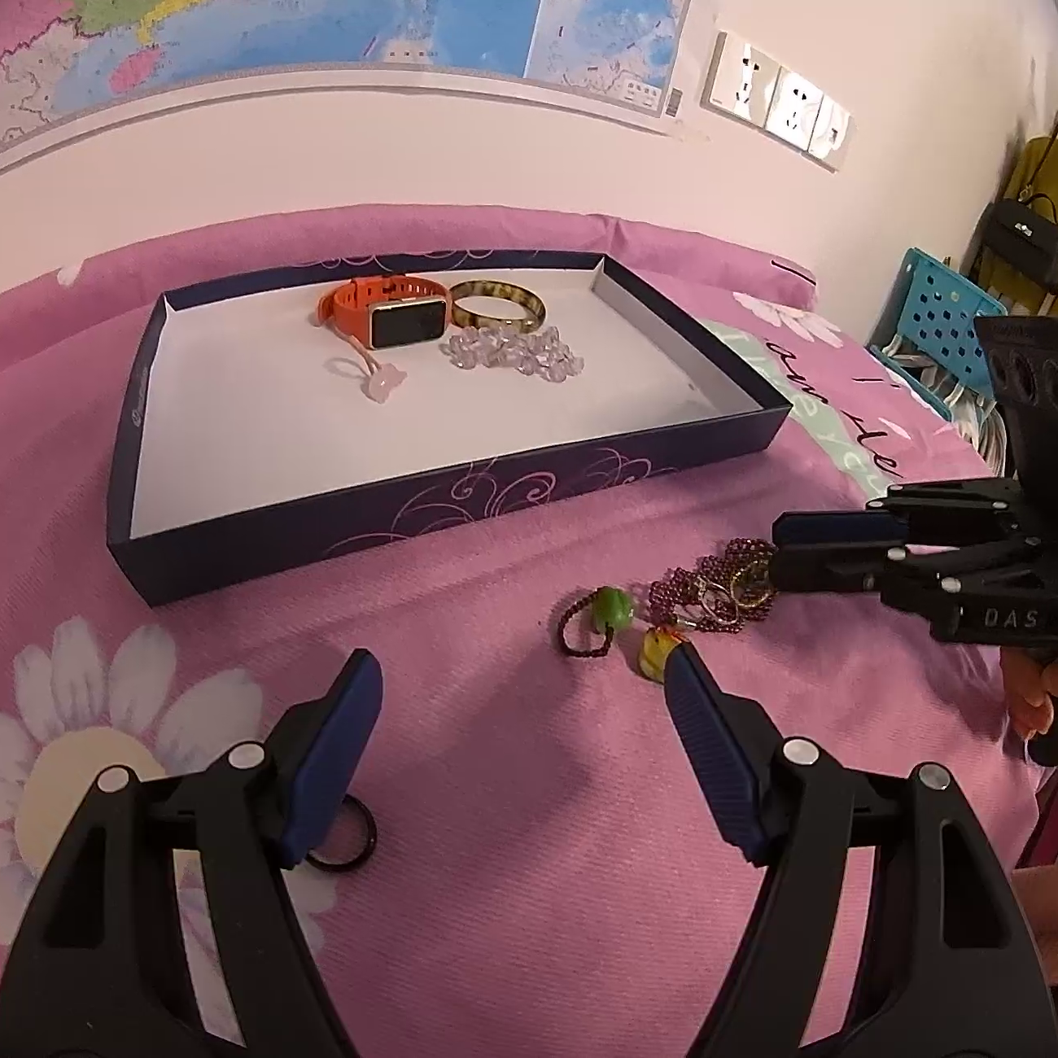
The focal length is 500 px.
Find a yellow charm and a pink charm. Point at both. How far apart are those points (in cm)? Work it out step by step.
Yellow charm: at (659, 640), depth ≈ 14.9 cm
Pink charm: at (387, 376), depth ≈ 21.7 cm
Offset across the image ≈ 14.7 cm
Depth offset = 21.7 − 14.9 = 6.8 cm
Straight-line distance = √(offset across the image² + depth offset²) = √(14.7² + 6.8²) = 16.2 cm
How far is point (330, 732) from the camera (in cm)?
8.5
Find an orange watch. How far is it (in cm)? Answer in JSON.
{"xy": [383, 310], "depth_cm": 22.2}
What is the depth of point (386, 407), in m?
0.208
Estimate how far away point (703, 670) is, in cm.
10.1
